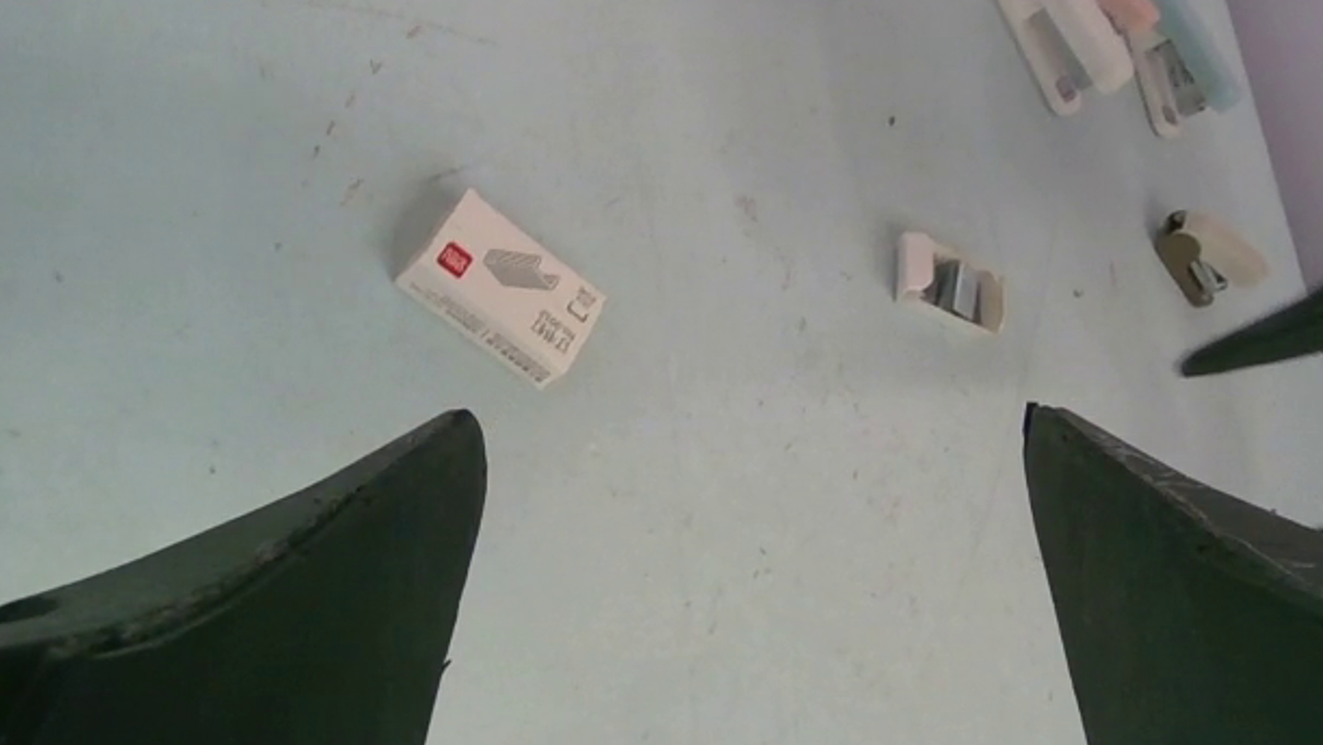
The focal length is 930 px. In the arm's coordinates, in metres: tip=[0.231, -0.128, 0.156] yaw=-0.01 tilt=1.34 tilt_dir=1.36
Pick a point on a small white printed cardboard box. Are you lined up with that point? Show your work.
Small white printed cardboard box: pixel (486, 280)
Where the gripper would land if it went straight down: (419, 539)
Error right in the image ≈ 0.003 m
Error up in the image ≈ 0.072 m
Image right, in the arm's axes = (cos(yaw), sin(yaw)) = (cos(-0.01), sin(-0.01)) = (1.000, -0.010)
Image up, in the arm's axes = (-sin(yaw), cos(yaw)) = (0.010, 1.000)
Move = error right * image right + error up * image up = 0.003 * (1.000, -0.010) + 0.072 * (0.010, 1.000) = (0.004, 0.072) m
New position = tip + move = (0.231, -0.128) + (0.004, 0.072) = (0.235, -0.056) m
Distance to move = sqrt(0.004^2 + 0.072^2) = 0.072 m
Lined up (within 0.02 m)? 0.072 >= 0.02, so no
